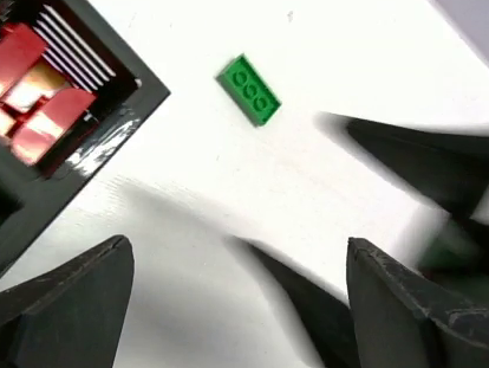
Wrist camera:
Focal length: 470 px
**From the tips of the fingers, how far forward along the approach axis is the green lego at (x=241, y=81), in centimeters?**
28.6 centimeters along the approach axis.

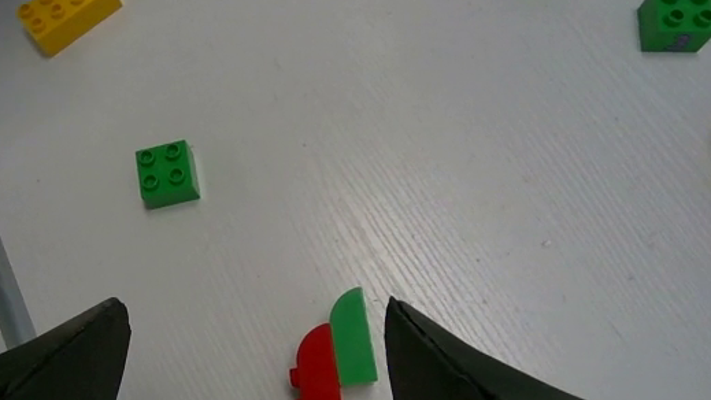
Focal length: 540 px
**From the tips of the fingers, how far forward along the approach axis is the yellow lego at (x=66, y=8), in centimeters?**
27.3 centimeters along the approach axis.

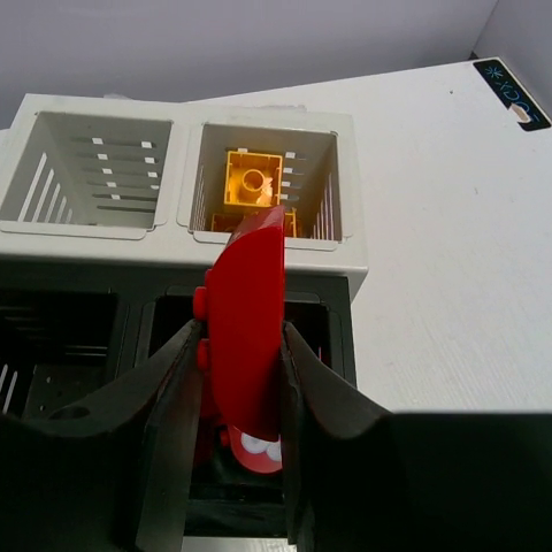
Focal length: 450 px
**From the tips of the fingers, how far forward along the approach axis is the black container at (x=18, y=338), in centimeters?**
4.8 centimeters along the approach axis.

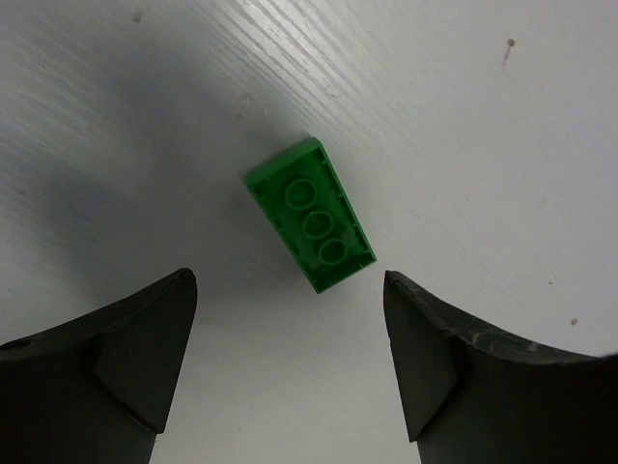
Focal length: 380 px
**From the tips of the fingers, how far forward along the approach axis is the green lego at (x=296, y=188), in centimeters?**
2.8 centimeters along the approach axis.

